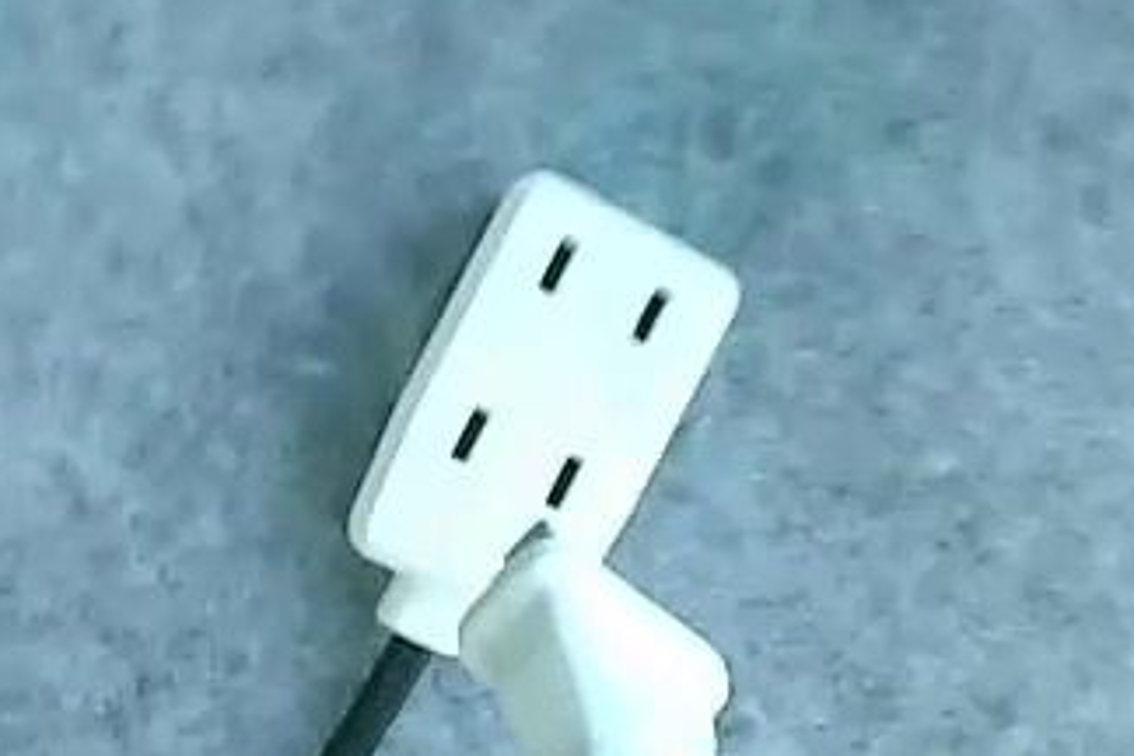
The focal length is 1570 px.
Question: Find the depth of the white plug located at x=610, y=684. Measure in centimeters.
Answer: About 13.6 centimeters

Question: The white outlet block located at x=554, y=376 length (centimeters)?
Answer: About 5.5 centimeters

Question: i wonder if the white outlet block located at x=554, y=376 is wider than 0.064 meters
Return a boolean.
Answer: False

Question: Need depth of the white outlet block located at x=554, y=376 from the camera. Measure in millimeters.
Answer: About 180 millimeters

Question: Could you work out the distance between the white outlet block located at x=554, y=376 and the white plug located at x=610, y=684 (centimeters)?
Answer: About 5.4 centimeters

